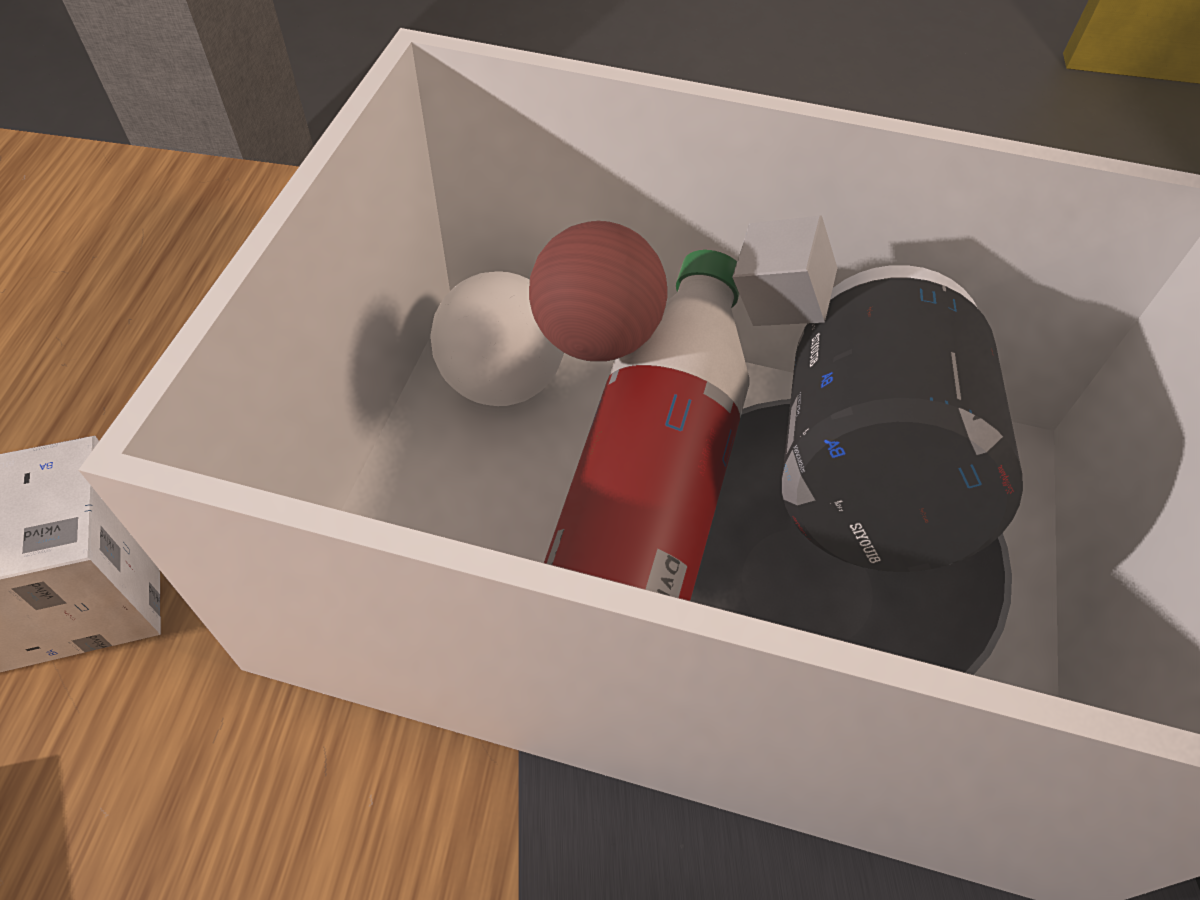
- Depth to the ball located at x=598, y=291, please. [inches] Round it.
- 14 inches
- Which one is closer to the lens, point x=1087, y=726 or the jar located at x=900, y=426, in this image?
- Point x=1087, y=726
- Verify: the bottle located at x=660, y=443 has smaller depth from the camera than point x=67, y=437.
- Yes
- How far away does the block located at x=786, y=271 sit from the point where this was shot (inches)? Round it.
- 15 inches
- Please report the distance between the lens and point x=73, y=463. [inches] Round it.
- 15 inches
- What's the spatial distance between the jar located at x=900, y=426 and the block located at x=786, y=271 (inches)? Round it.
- 3 inches
